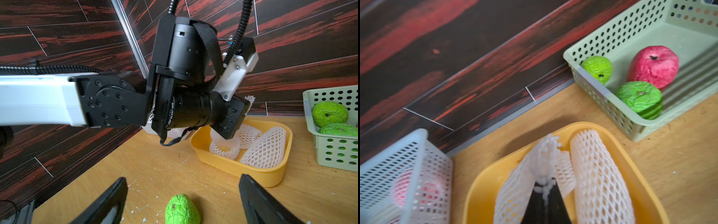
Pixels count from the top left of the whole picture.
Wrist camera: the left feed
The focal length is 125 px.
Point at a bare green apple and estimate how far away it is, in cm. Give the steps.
Pixel: (182, 209)
Edges: (165, 209), (196, 209)
Size in the image = 196 - 165 = 31 px
Real size ~ 6.2 cm
Depth = focal length * real size / size in the image = 125 * 6.2 / 31 = 25.0 cm
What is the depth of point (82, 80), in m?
0.139
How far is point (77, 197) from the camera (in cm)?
46.2
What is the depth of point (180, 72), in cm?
13.7
